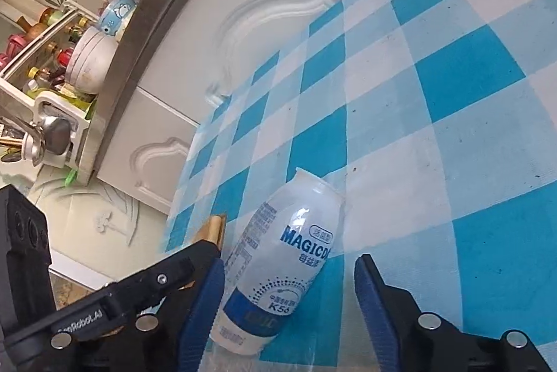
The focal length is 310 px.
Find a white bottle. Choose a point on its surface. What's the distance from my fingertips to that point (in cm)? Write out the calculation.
Where the fingertips would meet: pixel (295, 270), depth ≈ 12.9 cm
White bottle: pixel (281, 274), depth ≈ 13.7 cm
Forward = object depth - fingertip depth = 13.7 - 12.9 = 0.8 cm
Right of the fingertips ≈ -0.6 cm
Down from the fingertips ≈ 0.4 cm
Distance = √(forward² + right² + down²) = √(0.8² + (-0.6)² + 0.4²) = 1.1 cm
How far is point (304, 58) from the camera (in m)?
0.32
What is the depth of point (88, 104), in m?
0.57
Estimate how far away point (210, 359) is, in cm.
18.9
